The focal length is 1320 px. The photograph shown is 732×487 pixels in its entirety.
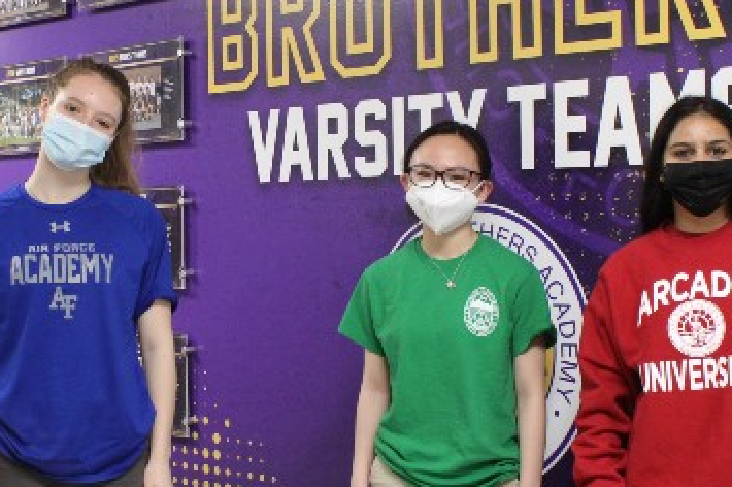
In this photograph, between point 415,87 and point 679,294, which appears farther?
point 415,87

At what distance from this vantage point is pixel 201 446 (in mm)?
3684

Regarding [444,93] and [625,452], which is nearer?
[625,452]

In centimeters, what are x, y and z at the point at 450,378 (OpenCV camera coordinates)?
(17, 27, 269)

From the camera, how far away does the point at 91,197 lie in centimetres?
266

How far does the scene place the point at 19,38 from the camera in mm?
4270

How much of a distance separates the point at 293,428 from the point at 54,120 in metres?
1.21

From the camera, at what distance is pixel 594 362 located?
2.55 meters

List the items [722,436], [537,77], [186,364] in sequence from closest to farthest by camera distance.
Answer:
[722,436] → [537,77] → [186,364]

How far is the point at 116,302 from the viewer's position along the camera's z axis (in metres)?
2.61

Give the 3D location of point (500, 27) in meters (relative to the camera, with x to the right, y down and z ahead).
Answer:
(0.30, -0.49, 3.03)

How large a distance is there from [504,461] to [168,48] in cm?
167

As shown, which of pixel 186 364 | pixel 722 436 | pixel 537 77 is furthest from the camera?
pixel 186 364

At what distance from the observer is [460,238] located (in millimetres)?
2803

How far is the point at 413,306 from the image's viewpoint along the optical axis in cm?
274

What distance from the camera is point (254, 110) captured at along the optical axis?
139 inches

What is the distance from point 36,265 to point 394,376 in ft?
2.55

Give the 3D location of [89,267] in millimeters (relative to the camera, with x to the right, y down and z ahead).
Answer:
(-550, 47, 2587)

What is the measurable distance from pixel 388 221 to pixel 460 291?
1.85 feet

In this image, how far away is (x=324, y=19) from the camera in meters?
3.37

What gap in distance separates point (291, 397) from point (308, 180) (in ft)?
1.87

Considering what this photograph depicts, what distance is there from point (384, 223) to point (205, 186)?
67cm
